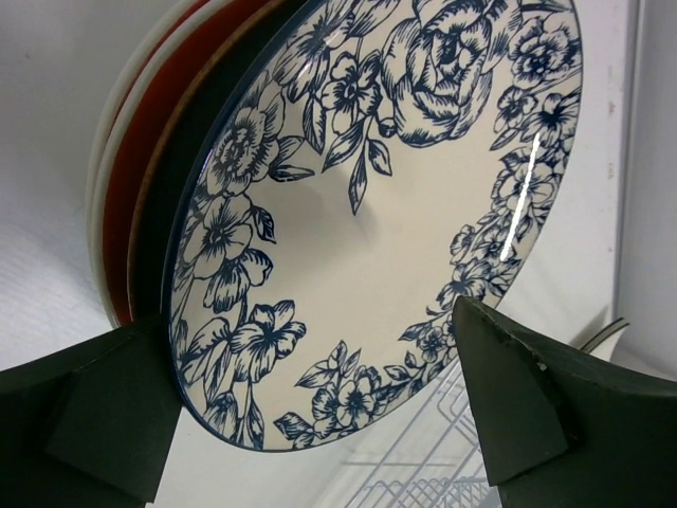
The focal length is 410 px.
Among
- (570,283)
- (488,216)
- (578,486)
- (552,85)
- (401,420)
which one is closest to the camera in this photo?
(578,486)

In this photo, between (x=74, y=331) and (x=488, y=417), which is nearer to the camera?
(x=488, y=417)

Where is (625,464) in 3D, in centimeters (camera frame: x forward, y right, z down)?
(6.2, 4.3, 3.1)

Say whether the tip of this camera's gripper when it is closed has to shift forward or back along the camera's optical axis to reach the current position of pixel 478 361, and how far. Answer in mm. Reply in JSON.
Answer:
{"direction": "back", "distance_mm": 27}

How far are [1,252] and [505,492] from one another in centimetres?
18.0

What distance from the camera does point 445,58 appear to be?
178 mm

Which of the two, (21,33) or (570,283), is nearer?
(21,33)

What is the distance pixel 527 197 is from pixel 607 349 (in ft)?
1.615

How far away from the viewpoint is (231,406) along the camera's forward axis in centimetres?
16.1

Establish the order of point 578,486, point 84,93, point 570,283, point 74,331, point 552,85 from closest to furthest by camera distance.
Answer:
1. point 578,486
2. point 84,93
3. point 74,331
4. point 552,85
5. point 570,283

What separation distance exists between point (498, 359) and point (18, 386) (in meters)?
0.102

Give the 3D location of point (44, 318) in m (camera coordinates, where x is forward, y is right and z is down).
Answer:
(0.166, -0.120, 0.024)

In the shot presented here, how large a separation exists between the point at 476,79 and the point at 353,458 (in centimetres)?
33.1

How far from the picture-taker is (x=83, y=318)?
0.573 feet

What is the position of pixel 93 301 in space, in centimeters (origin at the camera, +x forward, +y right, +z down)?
(17.4, -10.5, 1.7)

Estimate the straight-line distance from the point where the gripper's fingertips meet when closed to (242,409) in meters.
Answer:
0.058

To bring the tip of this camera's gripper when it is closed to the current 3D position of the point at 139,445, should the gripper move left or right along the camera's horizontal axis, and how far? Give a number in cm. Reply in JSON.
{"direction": "left", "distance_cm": 4.5}

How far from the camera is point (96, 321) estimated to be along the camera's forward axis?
0.179 meters

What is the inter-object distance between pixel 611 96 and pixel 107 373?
37.7 centimetres

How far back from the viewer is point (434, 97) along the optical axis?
0.630ft

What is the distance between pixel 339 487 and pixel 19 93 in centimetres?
39.0

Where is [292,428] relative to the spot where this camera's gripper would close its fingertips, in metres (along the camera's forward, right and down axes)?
(0.040, -0.017, 0.061)

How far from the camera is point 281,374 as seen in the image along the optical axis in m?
0.188

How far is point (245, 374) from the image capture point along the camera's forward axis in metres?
0.170

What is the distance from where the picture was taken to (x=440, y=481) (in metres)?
0.554

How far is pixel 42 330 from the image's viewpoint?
168 mm

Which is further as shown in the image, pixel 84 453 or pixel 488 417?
pixel 488 417
